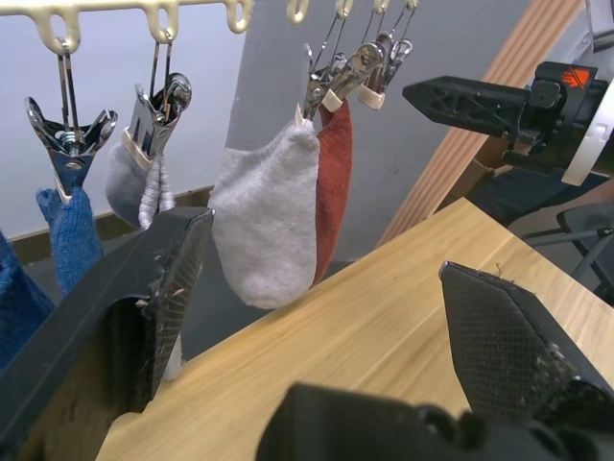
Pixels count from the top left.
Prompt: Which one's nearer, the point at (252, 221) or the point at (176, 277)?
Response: The point at (176, 277).

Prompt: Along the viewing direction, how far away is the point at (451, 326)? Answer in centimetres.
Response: 9.8 cm.

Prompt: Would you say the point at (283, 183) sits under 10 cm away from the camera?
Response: No.

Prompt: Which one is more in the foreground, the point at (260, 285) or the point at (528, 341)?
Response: The point at (528, 341).

